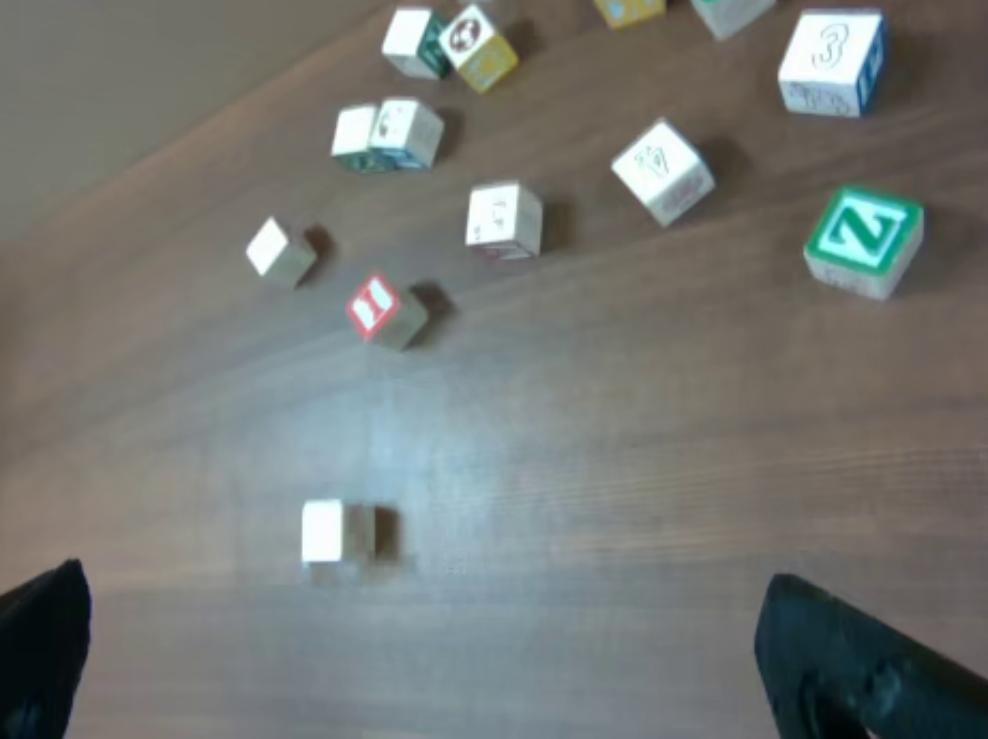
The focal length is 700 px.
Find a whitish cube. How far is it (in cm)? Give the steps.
Position in the image: (661, 170)
Edge pixels: (637, 142), (693, 204)
Size in the image = √((693 − 637)² + (204 − 142)²) = 84 px
Physical size ≈ 3.9 cm
Distance from the camera = focal length × physical size / size in the image = 700 × 3.9 / 84 = 32.5 cm
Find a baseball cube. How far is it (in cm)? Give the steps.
Position in the image: (839, 46)
Edge pixels: (828, 115), (836, 12)
Size in the image = √((836 − 828)² + (115 − 12)²) = 103 px
Physical size ≈ 4.0 cm
Distance from the camera = focal length × physical size / size in the image = 700 × 4.0 / 103 = 27.2 cm
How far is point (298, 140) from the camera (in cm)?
51.6
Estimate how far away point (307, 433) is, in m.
0.445
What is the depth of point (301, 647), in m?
0.410
